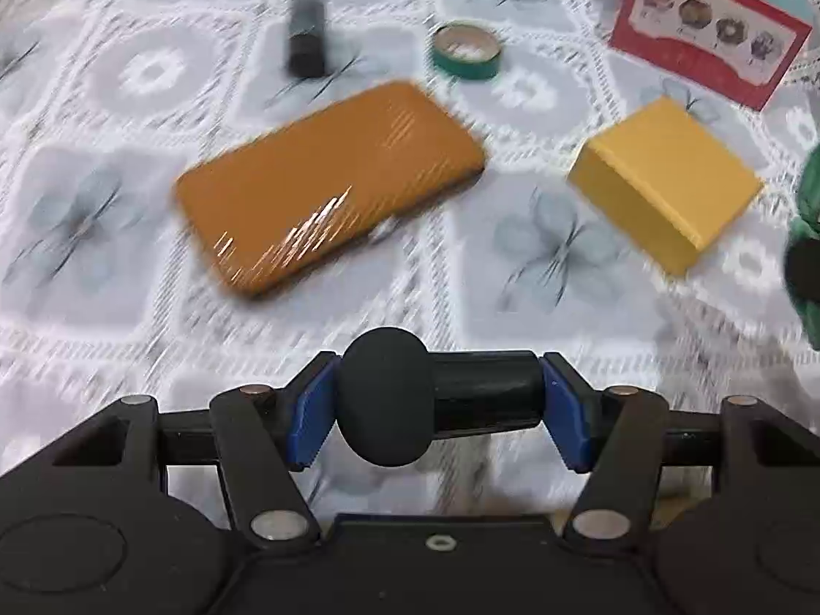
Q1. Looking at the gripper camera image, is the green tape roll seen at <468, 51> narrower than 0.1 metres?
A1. Yes

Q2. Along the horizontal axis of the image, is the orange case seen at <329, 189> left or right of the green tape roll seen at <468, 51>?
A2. Left

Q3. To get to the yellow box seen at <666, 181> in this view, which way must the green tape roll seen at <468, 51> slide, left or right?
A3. Right

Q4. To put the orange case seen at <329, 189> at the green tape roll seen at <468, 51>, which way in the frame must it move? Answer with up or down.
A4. Up

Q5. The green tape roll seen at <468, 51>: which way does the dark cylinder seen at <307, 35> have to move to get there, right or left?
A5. Right

